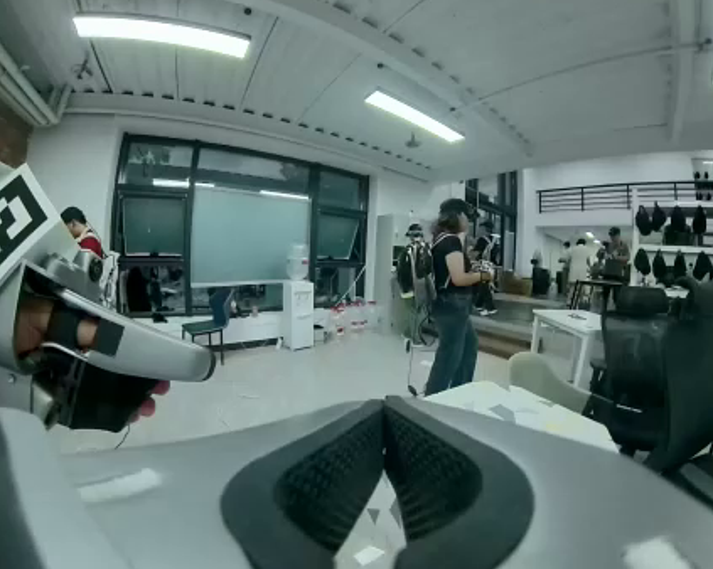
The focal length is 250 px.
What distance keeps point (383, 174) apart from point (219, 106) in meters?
2.401

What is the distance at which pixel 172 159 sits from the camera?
8.293ft

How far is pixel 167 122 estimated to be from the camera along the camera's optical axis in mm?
2175

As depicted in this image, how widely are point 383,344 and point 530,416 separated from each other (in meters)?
2.695

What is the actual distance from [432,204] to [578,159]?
96.62 inches

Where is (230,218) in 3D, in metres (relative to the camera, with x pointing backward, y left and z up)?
(-2.994, 1.582, 0.812)

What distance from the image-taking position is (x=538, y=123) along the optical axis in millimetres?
2151

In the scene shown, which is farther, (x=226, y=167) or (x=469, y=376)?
(x=226, y=167)

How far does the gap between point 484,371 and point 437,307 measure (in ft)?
4.514

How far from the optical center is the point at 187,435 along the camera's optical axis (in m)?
1.374

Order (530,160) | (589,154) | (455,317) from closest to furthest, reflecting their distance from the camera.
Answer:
(455,317) < (589,154) < (530,160)

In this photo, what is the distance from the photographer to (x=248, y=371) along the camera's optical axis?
2.394 m

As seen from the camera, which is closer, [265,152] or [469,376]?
[469,376]

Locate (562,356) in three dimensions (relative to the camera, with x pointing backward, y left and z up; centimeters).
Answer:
(-255.0, -254.6, -93.2)

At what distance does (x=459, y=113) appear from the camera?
228.1cm

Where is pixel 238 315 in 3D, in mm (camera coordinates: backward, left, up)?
(-2999, 1435, -381)

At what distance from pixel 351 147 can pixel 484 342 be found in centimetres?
317.3

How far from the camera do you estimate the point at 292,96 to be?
225.0cm

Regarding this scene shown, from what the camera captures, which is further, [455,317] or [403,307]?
[403,307]

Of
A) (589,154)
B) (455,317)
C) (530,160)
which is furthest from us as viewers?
(530,160)

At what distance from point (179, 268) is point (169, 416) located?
5.877ft

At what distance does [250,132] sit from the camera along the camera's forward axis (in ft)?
8.483

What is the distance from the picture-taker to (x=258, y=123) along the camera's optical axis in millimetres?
2611
